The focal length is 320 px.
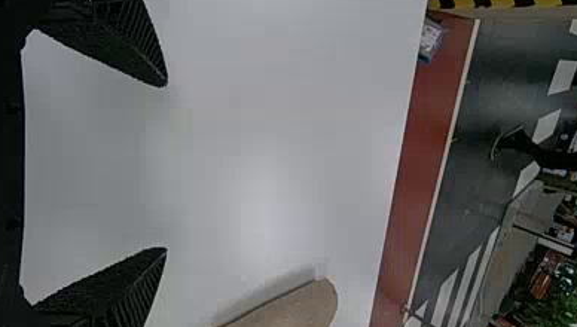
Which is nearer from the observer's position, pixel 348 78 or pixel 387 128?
pixel 348 78

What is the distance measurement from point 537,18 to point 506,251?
6374 millimetres

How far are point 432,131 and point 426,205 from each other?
76.2cm

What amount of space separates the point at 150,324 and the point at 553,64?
21.219 feet

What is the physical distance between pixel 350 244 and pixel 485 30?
293.9cm

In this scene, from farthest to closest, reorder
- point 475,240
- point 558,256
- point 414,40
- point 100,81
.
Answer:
point 558,256
point 475,240
point 414,40
point 100,81

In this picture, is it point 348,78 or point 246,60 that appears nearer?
point 246,60

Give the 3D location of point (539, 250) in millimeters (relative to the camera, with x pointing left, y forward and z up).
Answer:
(-7407, 9249, -2574)

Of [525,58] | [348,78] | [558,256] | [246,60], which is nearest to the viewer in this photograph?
[246,60]

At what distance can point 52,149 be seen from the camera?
0.20m

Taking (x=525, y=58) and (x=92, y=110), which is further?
(x=525, y=58)

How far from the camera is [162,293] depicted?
0.937ft

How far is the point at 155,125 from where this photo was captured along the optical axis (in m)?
0.24

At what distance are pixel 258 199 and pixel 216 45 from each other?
15.3cm

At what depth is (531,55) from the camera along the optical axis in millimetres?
3862

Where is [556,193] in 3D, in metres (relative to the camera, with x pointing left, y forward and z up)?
(-6.884, 8.029, -0.782)

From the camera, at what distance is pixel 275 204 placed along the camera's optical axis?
350mm

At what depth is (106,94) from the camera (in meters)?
0.21

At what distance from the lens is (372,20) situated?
14.25 inches

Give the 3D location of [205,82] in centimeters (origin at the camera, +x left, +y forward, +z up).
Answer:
(6.4, 25.3, 6.3)

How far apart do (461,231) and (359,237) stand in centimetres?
415.0

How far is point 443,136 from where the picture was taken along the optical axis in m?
2.70

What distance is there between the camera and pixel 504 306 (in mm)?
8428
